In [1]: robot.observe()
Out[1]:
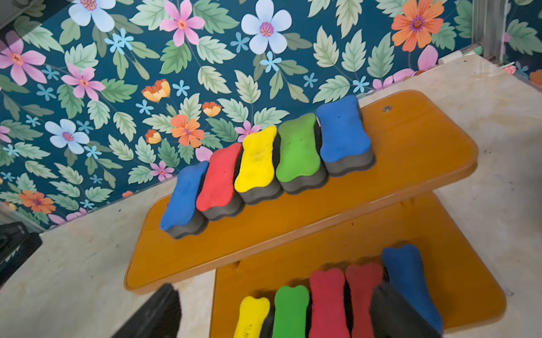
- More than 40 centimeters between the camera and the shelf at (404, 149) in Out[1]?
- Nope
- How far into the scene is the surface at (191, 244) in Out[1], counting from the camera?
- Approx. 22.2 centimeters
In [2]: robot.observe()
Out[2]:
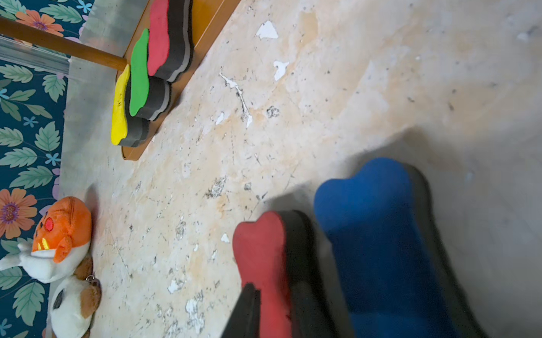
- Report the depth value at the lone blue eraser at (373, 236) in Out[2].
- Approx. 7.9 centimeters
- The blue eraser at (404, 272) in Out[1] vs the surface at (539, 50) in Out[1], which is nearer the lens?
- The blue eraser at (404, 272) in Out[1]
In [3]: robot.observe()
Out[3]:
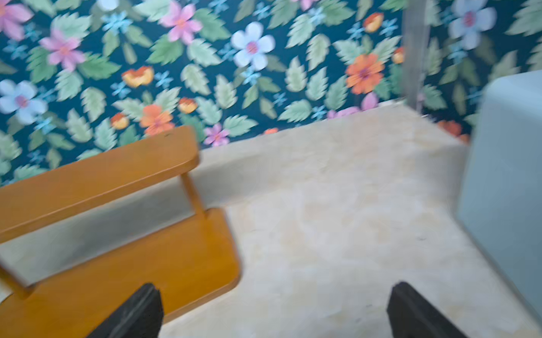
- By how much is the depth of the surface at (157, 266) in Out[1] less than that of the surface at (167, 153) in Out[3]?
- 4.2 centimeters
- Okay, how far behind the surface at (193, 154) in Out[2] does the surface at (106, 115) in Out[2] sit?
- Approx. 17.4 centimeters
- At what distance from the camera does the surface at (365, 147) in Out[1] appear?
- Approx. 18.5 centimeters
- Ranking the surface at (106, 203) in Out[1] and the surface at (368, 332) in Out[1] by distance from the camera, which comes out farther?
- The surface at (106, 203) in Out[1]
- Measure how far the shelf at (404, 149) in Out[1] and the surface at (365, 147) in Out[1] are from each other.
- Approx. 3.4 centimeters
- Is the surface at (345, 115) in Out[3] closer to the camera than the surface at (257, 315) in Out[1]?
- Nope
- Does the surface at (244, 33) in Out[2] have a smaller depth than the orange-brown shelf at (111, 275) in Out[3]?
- Yep
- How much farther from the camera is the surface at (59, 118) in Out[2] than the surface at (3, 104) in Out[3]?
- 15.5 centimeters
